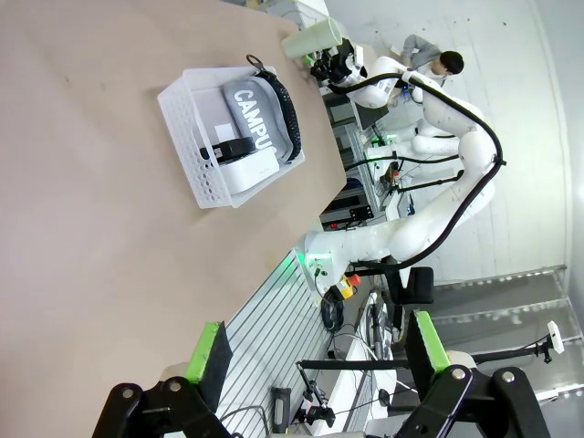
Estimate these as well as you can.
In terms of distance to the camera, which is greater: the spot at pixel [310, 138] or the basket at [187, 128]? the spot at pixel [310, 138]
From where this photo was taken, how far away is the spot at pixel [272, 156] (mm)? 590 millimetres
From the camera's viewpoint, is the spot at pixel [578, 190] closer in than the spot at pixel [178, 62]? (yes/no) no
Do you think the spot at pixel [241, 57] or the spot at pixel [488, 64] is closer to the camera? the spot at pixel [241, 57]
